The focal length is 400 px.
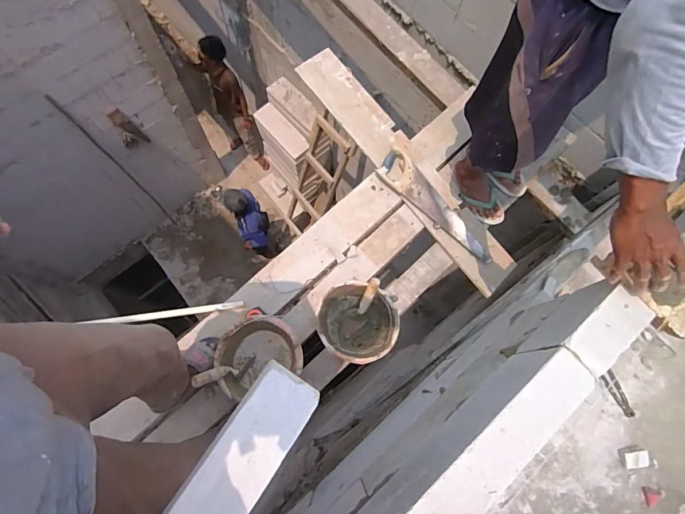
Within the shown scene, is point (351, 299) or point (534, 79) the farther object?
point (351, 299)

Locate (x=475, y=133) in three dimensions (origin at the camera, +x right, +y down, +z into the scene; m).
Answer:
(0.351, -0.326, 1.066)

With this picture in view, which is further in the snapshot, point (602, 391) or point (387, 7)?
point (387, 7)

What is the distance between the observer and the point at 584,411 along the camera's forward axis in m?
1.40

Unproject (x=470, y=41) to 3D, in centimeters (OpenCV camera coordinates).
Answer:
(59.1, -99.6, 186.5)

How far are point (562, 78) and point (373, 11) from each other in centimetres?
140.7

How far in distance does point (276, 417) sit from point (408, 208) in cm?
112.2

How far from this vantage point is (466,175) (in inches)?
58.87

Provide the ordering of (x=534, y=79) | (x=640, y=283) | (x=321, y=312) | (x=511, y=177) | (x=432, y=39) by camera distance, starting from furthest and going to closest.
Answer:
(x=432, y=39) > (x=511, y=177) > (x=321, y=312) > (x=534, y=79) > (x=640, y=283)

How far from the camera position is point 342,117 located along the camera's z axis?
5.201ft

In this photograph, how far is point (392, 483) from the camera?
72.3 cm

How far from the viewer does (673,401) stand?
4.698 feet

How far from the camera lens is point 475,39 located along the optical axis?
1.83 metres

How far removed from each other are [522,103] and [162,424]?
1.37 meters

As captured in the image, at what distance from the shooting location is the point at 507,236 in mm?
2397

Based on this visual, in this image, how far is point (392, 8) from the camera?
2082 mm

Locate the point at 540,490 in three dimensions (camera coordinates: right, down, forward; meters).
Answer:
(0.649, 0.764, 1.325)

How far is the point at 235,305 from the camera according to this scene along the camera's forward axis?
139.3 centimetres

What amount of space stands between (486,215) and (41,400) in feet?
4.68

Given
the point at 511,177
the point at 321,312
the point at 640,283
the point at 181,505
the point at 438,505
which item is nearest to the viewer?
the point at 181,505

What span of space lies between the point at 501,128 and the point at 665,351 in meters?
1.14

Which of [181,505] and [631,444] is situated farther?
[631,444]

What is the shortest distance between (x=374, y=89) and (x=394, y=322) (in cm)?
183.0
